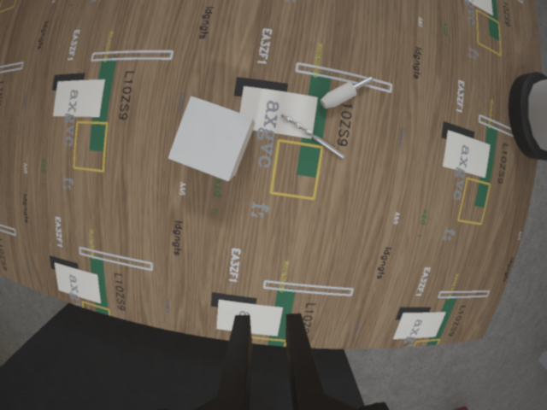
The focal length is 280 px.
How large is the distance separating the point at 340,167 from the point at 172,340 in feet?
2.187

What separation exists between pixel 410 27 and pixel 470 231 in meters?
0.186

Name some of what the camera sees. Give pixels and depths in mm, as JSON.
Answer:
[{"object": "cube", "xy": [212, 138], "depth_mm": 157}, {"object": "plug", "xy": [343, 93], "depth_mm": 180}]

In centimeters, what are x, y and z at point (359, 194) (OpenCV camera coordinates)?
(6.5, -0.8, 20.6)

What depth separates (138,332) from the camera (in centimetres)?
64.3

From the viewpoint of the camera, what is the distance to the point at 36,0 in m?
0.156

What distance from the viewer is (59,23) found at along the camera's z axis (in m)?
0.166

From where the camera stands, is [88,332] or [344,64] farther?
[88,332]

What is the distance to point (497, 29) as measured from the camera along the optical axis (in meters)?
0.177

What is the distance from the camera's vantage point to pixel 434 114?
0.195m

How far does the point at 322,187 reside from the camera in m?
0.204

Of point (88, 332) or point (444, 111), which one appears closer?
point (444, 111)

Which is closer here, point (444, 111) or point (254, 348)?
point (444, 111)

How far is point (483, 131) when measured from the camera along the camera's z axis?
19.8cm

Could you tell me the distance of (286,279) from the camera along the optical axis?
21.8cm

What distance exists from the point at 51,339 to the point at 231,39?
0.772m

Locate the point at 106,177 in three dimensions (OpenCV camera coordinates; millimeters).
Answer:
(-133, -22, 197)

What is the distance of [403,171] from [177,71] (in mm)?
187
